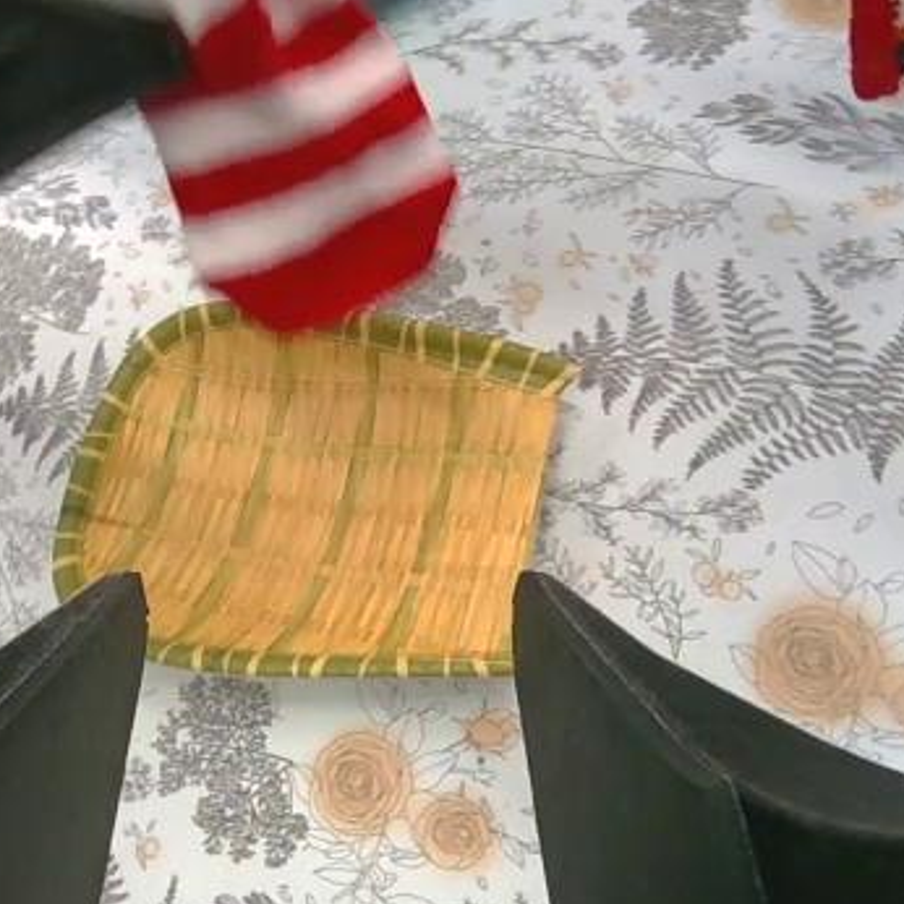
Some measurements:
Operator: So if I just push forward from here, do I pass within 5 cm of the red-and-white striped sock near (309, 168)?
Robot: Yes.
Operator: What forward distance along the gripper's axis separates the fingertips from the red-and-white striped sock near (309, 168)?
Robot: 14.9 cm.
